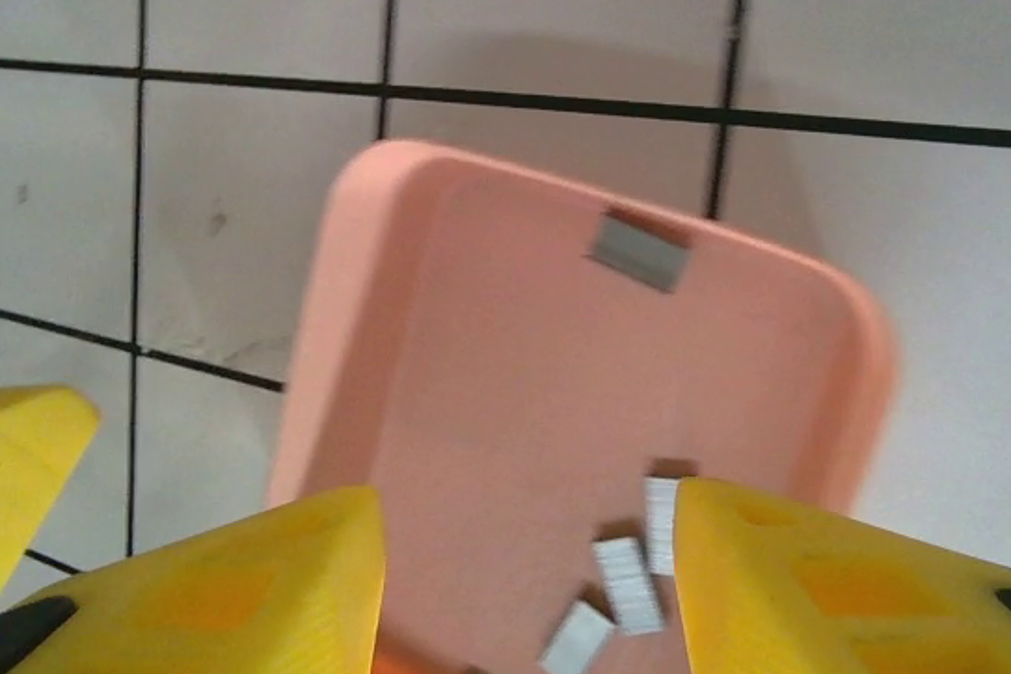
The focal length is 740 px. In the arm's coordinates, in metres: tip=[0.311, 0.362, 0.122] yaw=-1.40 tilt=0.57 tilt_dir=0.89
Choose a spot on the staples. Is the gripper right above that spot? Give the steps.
Staples: pixel (628, 583)
Spot straight below the gripper: (683, 362)
Error right in the picture ≈ -0.016 m
Error up in the picture ≈ -0.062 m
Picture right, in the arm's axes = (cos(yaw), sin(yaw)) = (cos(-1.40), sin(-1.40)) = (0.170, -0.985)
Picture up, in the arm's axes = (-sin(yaw), cos(yaw)) = (0.985, 0.170)
Move = error right * picture right + error up * picture up = -0.016 * (0.170, -0.985) + (-0.062) * (0.985, 0.170) = (-0.064, 0.005) m
New position = tip + move = (0.311, 0.362) + (-0.064, 0.005) = (0.247, 0.367) m
Length of the move = sqrt((-0.064)^2 + 0.005^2) = 0.064 m
Lined up (within 0.02 m)? 0.064 >= 0.02, so no
